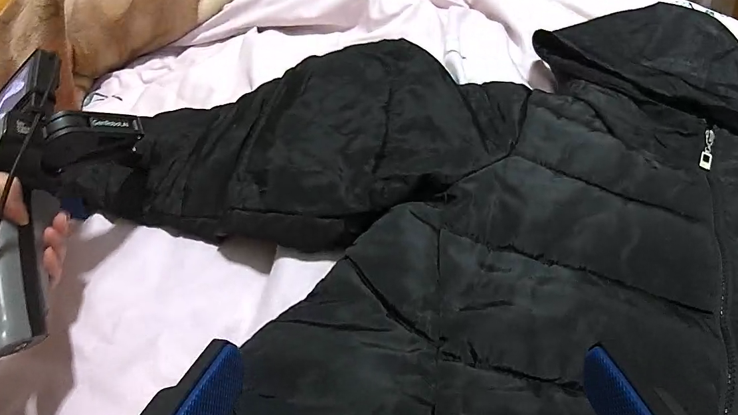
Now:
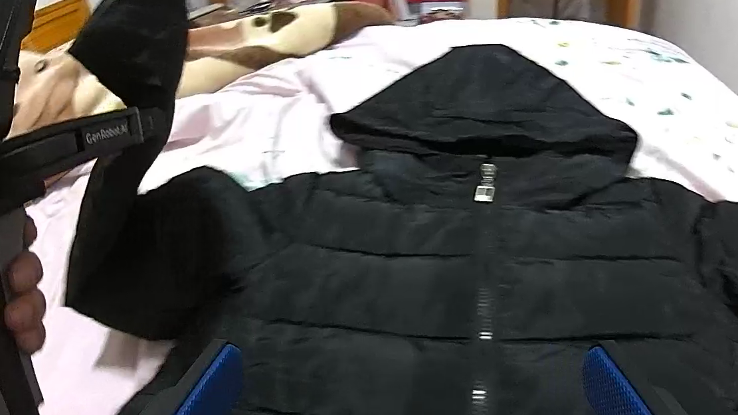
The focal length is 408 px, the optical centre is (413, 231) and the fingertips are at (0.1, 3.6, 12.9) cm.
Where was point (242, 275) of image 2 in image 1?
[455, 181]
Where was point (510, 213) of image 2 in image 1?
[730, 188]
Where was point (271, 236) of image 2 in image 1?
[485, 142]
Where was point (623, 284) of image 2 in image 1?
out of view
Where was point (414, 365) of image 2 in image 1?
[660, 331]
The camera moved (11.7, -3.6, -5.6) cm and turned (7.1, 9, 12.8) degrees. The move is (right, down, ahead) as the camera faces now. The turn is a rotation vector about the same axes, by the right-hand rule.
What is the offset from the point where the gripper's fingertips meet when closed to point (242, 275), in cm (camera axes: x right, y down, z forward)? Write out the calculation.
Match in image 1: (455, 181)
Lens distortion: too large to triangulate
Depth by eye: about 30.3 cm
Right of the camera: about -13.6 cm
Down from the camera: about 3.5 cm
From the fingertips = (right, down, depth) - fingertips = (-13.6, 3.5, 30.3) - (0.1, 3.6, 12.9) = (-13.7, -0.1, 17.4) cm
Would the fingertips close on that exact spot? no
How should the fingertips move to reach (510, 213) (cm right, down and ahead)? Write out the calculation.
Match in image 1: (730, 188)
Lens distortion: too large to triangulate
Depth by eye: about 35.0 cm
Right of the camera: about 8.5 cm
Down from the camera: about -1.6 cm
From the fingertips = (right, down, depth) - fingertips = (8.5, -1.6, 35.0) - (0.1, 3.6, 12.9) = (8.4, -5.2, 22.1) cm
Would the fingertips close on that exact spot? no
